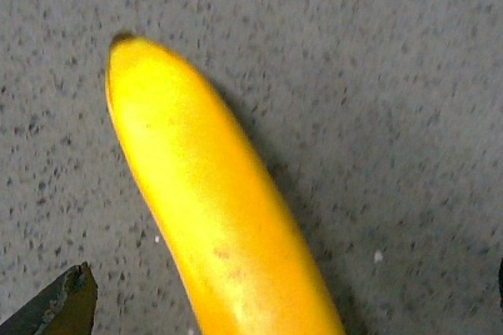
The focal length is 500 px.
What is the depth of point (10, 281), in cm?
14.7
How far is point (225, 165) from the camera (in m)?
0.125
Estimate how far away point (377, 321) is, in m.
0.148
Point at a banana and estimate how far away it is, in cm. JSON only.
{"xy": [268, 319], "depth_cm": 11.3}
